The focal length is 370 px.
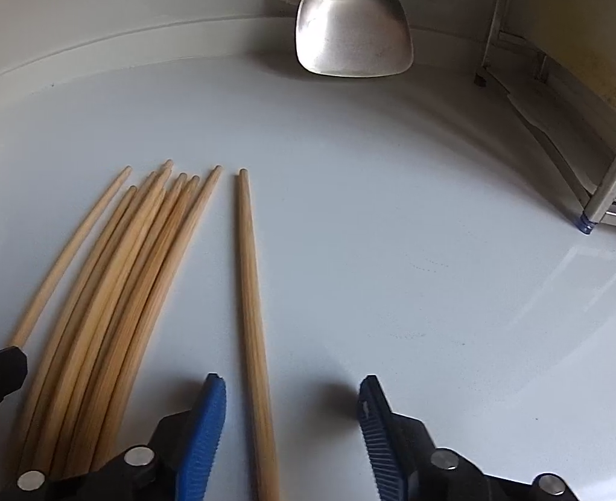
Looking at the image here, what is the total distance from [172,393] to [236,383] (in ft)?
0.078

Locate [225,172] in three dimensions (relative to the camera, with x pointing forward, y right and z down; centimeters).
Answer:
(20.0, -4.5, -4.4)

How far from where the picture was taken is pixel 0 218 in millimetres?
179

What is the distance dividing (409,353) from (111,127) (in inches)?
10.02

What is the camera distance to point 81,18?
29.0 cm

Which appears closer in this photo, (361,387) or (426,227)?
(361,387)

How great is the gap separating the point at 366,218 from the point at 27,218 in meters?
0.197

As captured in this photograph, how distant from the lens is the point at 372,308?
5.70 inches

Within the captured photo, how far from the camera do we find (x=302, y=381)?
12.4cm

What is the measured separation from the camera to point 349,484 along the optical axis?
0.100 metres

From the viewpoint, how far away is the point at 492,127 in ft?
0.854

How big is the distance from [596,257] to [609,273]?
0.013 metres

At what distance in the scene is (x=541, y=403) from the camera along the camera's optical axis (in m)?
0.118

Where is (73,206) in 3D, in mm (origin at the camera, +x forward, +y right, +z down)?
(183, -134, -29)

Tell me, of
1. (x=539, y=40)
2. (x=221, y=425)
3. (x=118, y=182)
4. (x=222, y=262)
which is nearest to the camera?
(x=221, y=425)

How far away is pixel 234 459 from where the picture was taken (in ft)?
0.341

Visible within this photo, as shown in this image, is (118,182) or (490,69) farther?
(490,69)

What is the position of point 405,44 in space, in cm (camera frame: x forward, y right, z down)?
(26.5, 8.0, -17.2)

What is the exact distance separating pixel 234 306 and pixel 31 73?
0.422 metres

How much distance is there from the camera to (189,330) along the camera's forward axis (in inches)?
5.31

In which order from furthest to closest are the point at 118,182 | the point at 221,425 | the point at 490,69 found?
the point at 490,69 → the point at 118,182 → the point at 221,425

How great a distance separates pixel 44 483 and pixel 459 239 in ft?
0.616

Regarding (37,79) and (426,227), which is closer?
(426,227)
